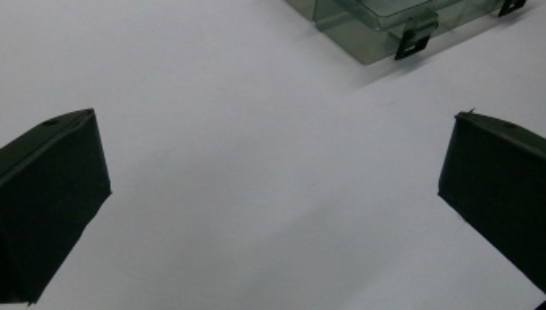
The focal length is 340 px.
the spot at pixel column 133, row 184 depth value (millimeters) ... 183
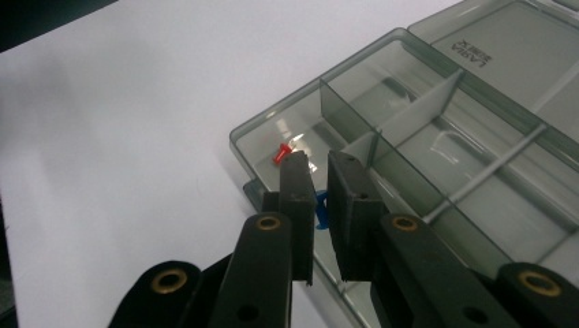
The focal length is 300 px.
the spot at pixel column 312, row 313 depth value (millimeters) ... 156
